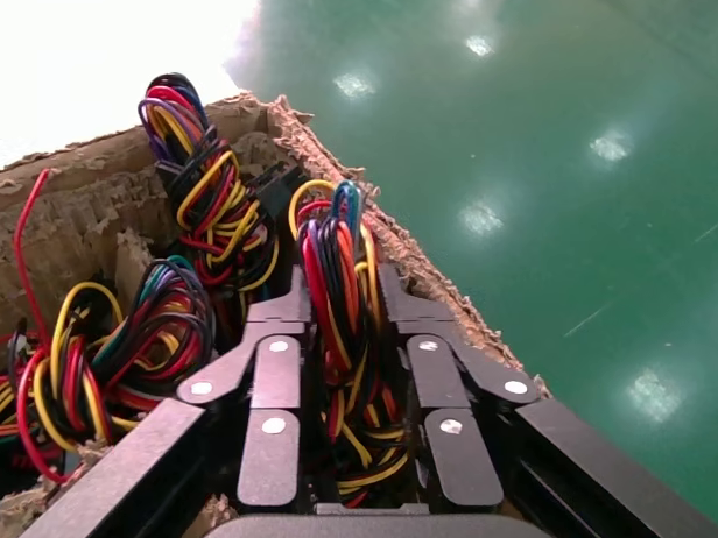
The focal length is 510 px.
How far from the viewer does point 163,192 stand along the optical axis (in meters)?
0.191

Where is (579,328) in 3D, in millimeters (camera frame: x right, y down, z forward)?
(494, 136, 1193)

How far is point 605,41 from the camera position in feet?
6.139

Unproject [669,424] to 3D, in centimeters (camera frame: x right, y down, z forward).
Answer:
(63.4, 32.0, 109.6)

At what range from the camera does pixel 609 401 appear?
43.44 inches

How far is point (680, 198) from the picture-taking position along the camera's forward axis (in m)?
1.481

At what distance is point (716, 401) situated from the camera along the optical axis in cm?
114.4

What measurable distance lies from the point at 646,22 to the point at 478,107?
0.921 metres

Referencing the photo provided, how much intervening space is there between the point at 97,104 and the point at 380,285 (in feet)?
1.786

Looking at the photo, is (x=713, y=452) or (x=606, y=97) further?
(x=606, y=97)

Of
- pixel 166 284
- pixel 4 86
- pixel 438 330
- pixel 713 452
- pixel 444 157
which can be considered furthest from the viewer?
pixel 444 157

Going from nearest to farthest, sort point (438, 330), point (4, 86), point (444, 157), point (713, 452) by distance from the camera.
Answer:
point (438, 330) → point (4, 86) → point (713, 452) → point (444, 157)

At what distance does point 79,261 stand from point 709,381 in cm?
132.9

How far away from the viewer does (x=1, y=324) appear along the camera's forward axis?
0.187 m

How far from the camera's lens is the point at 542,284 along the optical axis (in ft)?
4.089

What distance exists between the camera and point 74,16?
0.636m

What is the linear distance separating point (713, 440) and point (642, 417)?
143 millimetres

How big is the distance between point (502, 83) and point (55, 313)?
1.680m

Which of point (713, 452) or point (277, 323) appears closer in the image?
point (277, 323)

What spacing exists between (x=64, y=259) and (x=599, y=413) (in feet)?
3.686

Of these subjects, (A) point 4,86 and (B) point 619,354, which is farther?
(B) point 619,354

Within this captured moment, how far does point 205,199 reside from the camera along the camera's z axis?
17.4cm

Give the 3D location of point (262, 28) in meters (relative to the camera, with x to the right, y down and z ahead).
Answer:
(-0.322, -0.802, 1.673)
